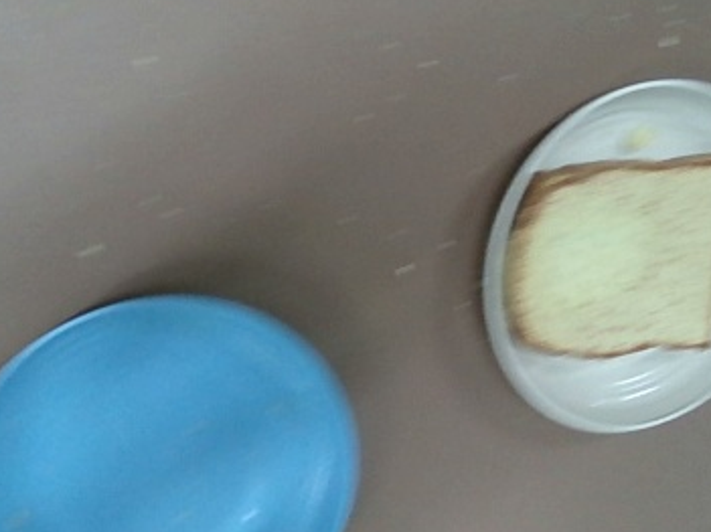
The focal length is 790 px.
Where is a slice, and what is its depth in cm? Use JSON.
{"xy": [616, 249], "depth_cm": 43.2}
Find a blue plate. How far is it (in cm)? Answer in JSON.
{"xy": [152, 472], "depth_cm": 41.2}
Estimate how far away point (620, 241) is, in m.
0.431
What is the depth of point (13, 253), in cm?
37.3
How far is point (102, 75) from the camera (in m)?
0.364
